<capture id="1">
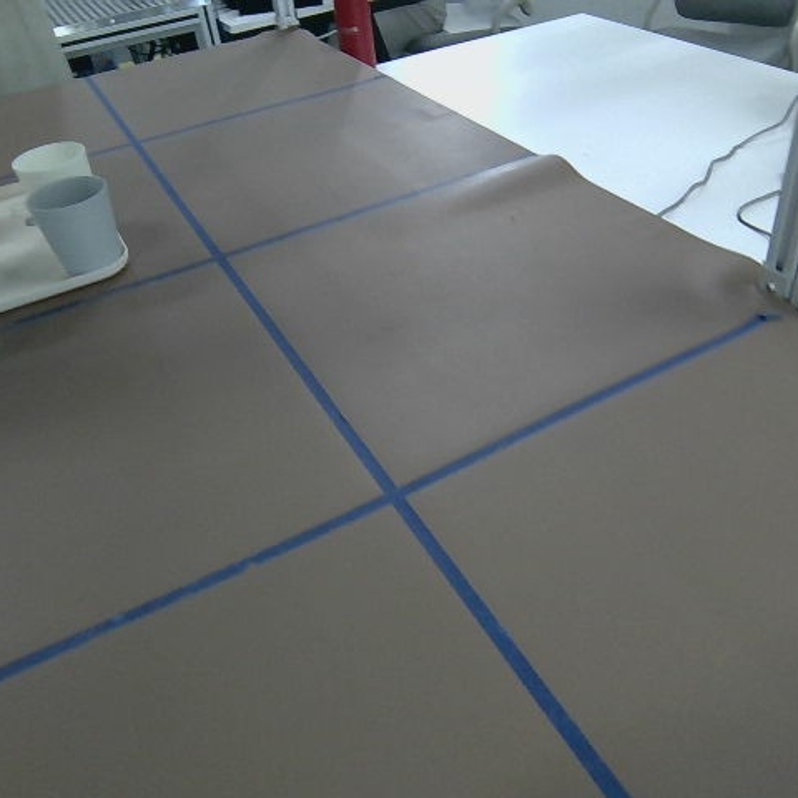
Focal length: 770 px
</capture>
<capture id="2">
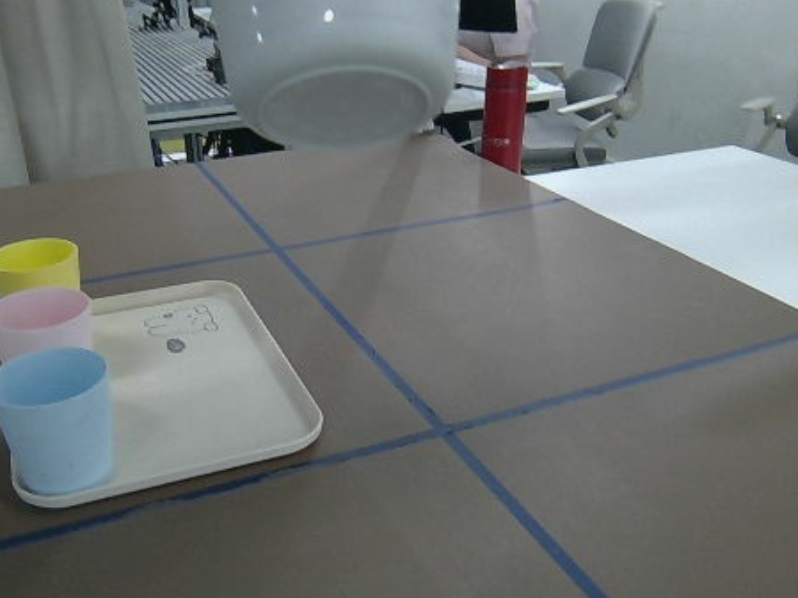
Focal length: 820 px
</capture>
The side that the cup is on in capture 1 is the left.
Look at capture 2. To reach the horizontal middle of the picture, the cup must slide right.
